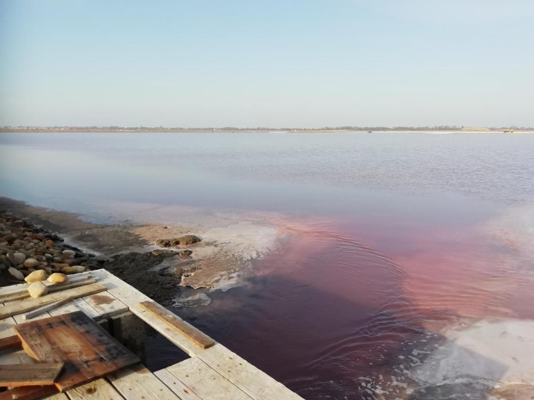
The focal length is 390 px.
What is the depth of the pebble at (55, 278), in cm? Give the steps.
Endpoints: (47, 278), (67, 278)
Actual span ≈ 29.8 cm
Span in the image = 67 - 47 = 20 px
Depth = focal length * actual span / span in the image = 390 * 29.8 / 20 = 581.1 cm
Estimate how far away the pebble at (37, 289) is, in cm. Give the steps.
Endpoints: (28, 292), (46, 286)
Actual span ≈ 26.8 cm
Span in the image = sqrt((46 - 28)^2 + (292 - 286)^2) = 19 px
Depth = focal length * actual span / span in the image = 390 * 26.8 / 19 = 550.1 cm
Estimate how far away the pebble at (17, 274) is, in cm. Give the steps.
Endpoints: (8, 268), (24, 279)
Actual span ≈ 37.3 cm
Span in the image = sqrt((24 - 8)^2 + (279 - 268)^2) = 19 px
Depth = focal length * actual span / span in the image = 390 * 37.3 / 19 = 765.6 cm
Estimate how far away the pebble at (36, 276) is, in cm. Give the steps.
Endpoints: (24, 278), (47, 274)
Actual span ≈ 36.3 cm
Span in the image = sqrt((47 - 24)^2 + (278 - 274)^2) = 23 px
Depth = focal length * actual span / span in the image = 390 * 36.3 / 23 = 615.5 cm
